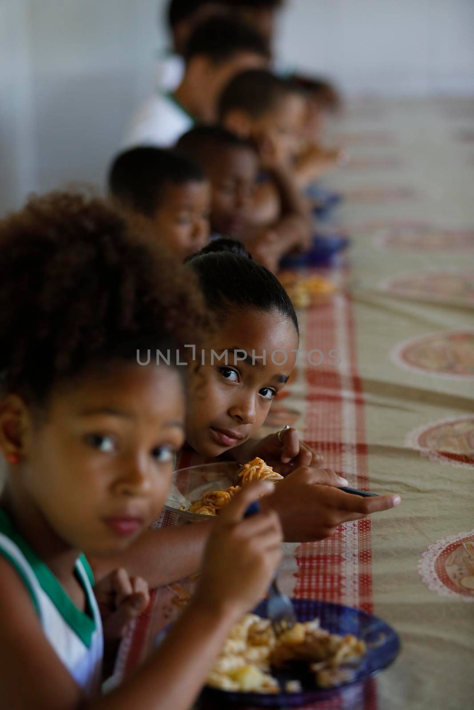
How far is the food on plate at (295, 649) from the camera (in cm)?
120.1
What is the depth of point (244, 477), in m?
1.41
